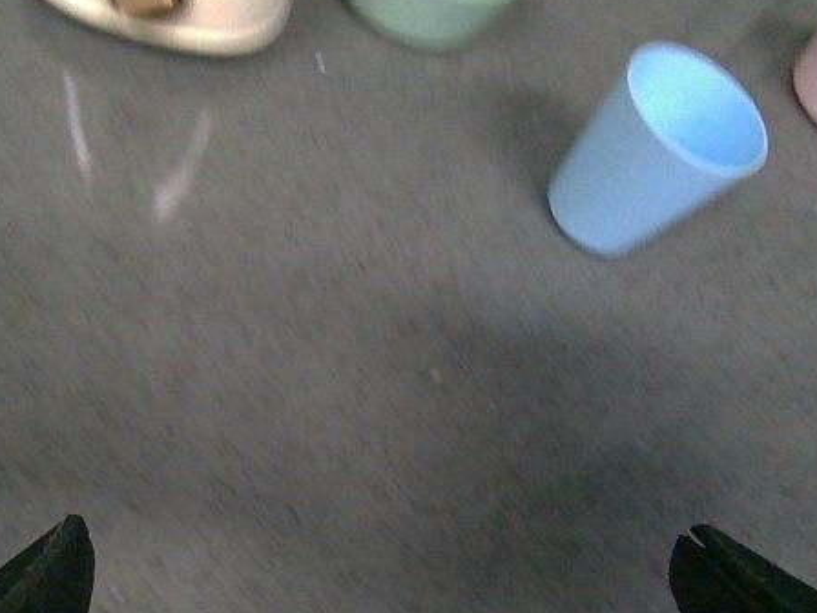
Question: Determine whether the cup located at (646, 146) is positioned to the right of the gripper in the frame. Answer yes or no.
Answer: yes

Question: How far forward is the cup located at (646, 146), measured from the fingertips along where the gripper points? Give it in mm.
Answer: roughly 260 millimeters

